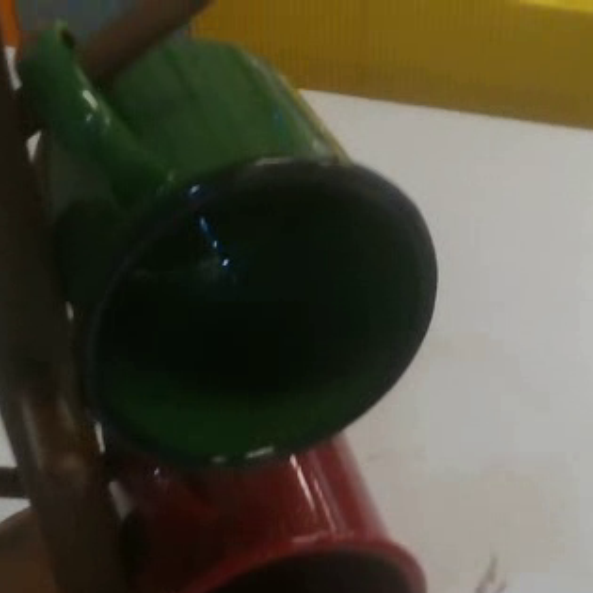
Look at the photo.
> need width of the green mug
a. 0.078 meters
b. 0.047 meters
a
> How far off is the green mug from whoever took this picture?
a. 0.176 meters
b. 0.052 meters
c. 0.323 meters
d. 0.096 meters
c
